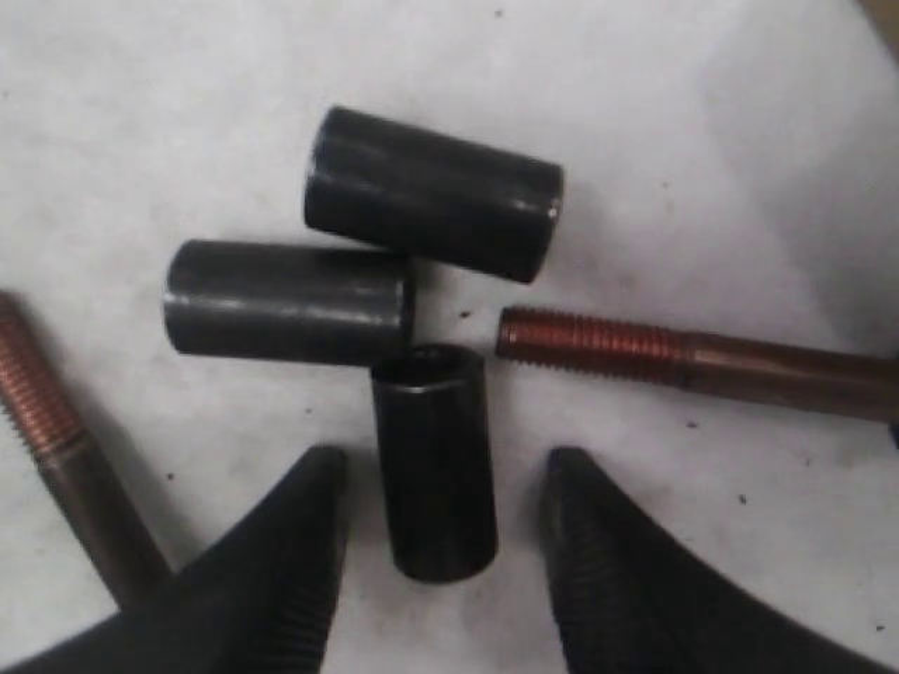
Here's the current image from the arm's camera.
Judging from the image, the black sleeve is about 4 cm long.
